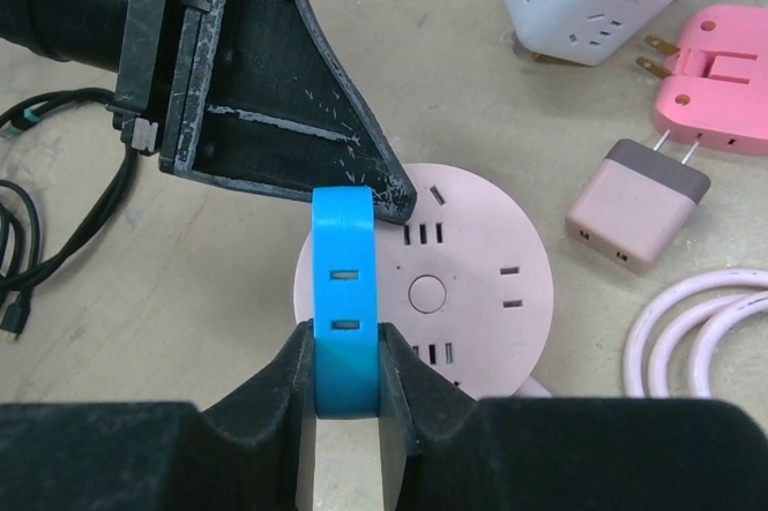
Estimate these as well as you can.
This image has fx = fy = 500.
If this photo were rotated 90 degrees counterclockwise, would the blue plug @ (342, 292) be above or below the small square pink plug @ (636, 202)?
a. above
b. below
b
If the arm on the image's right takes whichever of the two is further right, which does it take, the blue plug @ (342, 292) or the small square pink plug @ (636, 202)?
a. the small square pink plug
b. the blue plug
a
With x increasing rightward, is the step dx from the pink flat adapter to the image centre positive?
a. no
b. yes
a
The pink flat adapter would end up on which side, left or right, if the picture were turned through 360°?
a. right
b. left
a
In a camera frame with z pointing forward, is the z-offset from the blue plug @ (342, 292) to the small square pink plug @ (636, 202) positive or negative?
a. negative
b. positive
b
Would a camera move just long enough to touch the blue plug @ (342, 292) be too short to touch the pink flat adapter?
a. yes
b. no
a
